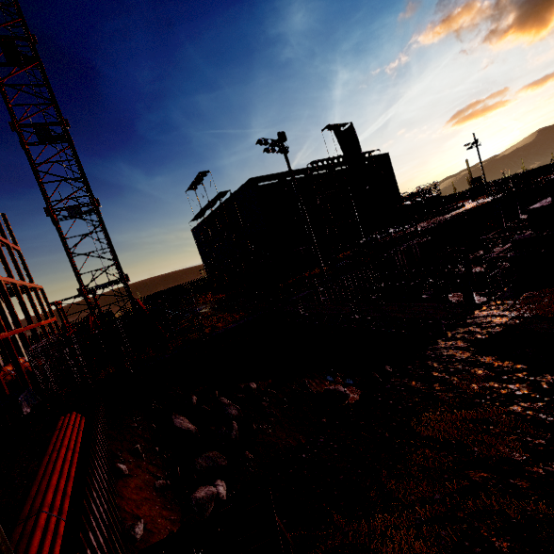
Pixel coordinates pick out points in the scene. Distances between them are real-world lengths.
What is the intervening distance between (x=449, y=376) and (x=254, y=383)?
39.1 feet

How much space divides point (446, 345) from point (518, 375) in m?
2.10

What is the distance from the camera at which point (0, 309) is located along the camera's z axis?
34199mm

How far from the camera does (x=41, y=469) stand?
6.80m

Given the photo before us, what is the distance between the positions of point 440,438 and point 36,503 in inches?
280

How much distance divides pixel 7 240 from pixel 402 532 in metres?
36.6

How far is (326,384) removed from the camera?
1838 centimetres

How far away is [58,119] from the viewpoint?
61.4 ft

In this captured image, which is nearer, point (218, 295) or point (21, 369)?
point (21, 369)

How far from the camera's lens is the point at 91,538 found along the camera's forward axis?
19.5ft

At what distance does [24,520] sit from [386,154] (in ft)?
164

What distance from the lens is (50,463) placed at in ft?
22.8

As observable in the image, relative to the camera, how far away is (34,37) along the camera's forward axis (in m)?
18.3

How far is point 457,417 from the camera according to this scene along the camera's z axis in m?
5.06

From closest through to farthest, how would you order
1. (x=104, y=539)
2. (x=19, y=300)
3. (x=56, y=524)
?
(x=56, y=524) → (x=104, y=539) → (x=19, y=300)

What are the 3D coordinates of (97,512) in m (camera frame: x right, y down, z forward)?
(-4.17, 5.47, 7.18)

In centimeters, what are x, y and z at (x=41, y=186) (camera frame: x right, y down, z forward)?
(-1359, -530, 1788)

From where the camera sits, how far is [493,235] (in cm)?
3745

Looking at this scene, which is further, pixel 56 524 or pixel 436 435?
pixel 56 524

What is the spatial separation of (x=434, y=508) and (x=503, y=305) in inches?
280

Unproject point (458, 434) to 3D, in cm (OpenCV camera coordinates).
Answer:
(284, 246, 464)

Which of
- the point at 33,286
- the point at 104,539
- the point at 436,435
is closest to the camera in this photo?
the point at 436,435

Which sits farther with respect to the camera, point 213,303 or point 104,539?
point 213,303
